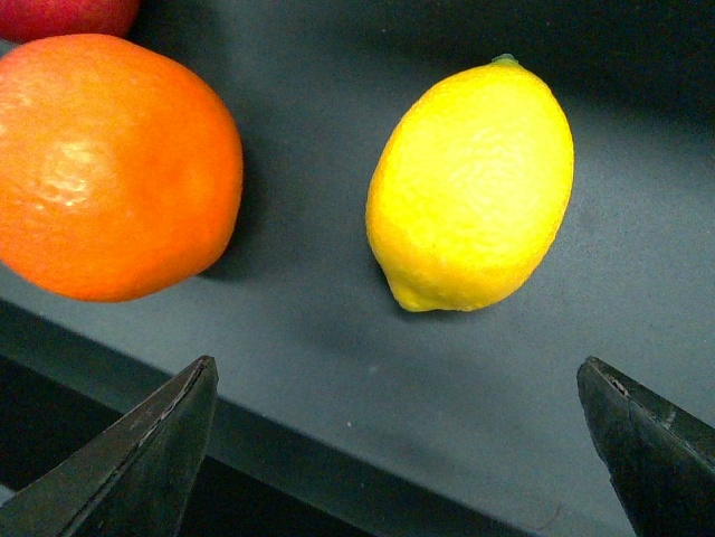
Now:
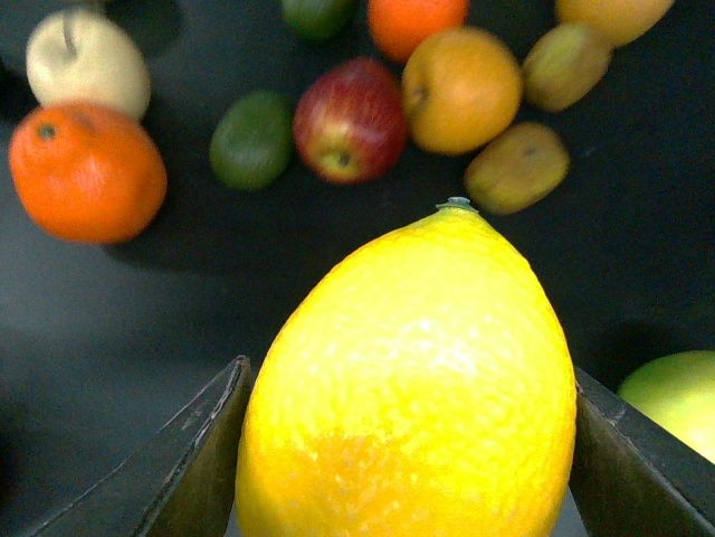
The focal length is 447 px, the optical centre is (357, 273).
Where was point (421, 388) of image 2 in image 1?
moved
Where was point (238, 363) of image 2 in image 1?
on the gripper
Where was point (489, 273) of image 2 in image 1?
moved
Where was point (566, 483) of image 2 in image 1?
on the gripper
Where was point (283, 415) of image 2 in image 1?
moved
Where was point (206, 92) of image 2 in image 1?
out of view
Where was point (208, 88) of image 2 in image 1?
out of view
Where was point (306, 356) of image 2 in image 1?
moved
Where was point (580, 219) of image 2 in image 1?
out of view
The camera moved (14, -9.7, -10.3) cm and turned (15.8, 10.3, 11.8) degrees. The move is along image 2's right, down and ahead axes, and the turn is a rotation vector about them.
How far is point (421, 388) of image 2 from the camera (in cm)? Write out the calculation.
Match in image 1: it moved, so can't triangulate
Estimated depth ≈ 6.8 cm
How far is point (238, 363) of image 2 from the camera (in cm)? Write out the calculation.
Match in image 1: it moves with the camera, so can't triangulate
Estimated depth ≈ 9.1 cm
